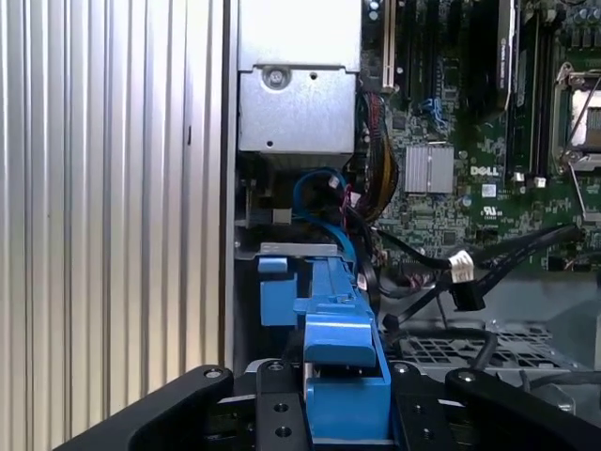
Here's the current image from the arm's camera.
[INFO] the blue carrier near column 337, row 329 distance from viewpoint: 11.0 cm
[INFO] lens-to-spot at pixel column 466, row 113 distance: 33.7 cm
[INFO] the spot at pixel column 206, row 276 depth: 36.9 cm
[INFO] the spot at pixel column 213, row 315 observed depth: 37.0 cm
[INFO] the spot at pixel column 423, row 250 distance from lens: 34.5 cm
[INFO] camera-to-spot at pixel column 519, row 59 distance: 32.1 cm
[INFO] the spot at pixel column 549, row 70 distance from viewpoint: 33.1 cm
